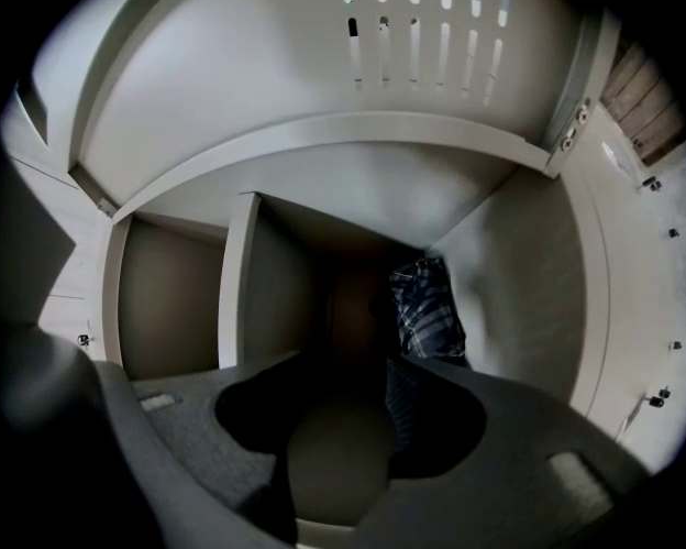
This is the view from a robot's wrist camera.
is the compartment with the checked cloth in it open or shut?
it's open, so you can see inside.
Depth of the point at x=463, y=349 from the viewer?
5.4 inches.
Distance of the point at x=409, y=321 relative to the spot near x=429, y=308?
1.0 inches.
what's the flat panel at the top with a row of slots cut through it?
a vented locker door
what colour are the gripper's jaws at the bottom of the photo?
dark grey
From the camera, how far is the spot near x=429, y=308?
6.3 inches.
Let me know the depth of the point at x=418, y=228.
7.3 inches.
